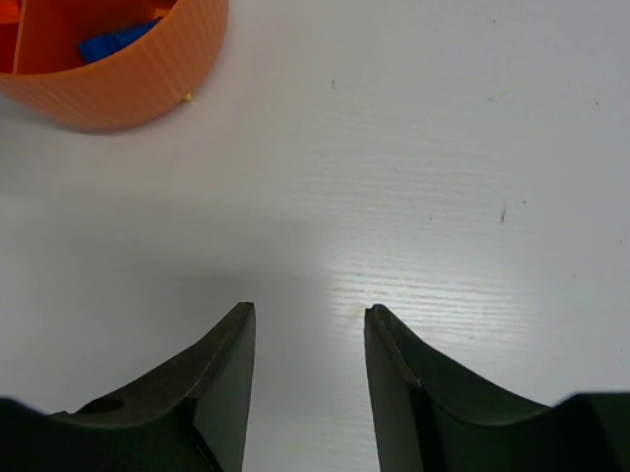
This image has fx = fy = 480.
Q: Check whether the distance from the camera to the spot at x=361, y=86 is below 54 centimetres.
[A] Yes
[B] No
A: [A]
Q: Camera distance of the spot at x=362, y=422?
[A] 137.0 centimetres
[B] 12.9 centimetres
[C] 62.4 centimetres
[D] 28.4 centimetres
A: [D]
Q: What's the depth to the spot at x=356, y=459?
[A] 17.3 centimetres
[B] 28.1 centimetres
A: [B]
